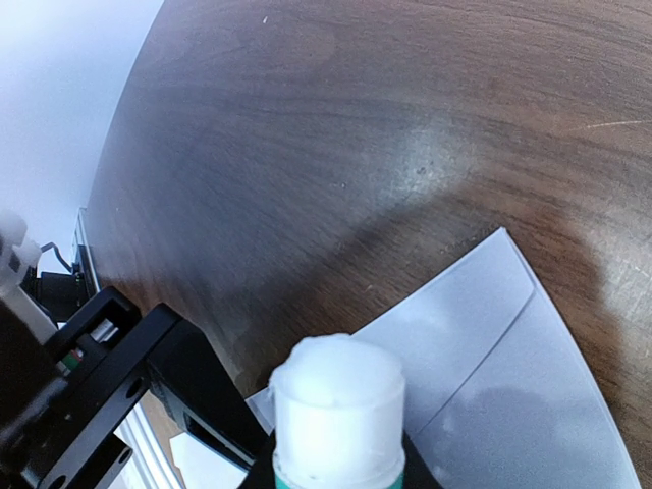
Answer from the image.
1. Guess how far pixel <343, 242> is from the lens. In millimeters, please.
115 mm or so.
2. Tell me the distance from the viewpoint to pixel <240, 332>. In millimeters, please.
It's 145 mm away.
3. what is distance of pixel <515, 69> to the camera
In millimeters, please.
That's 82 mm.
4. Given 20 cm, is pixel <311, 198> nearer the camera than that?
yep
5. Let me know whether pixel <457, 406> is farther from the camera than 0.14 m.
nope
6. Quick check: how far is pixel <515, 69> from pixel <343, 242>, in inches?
I get 3.1 in.
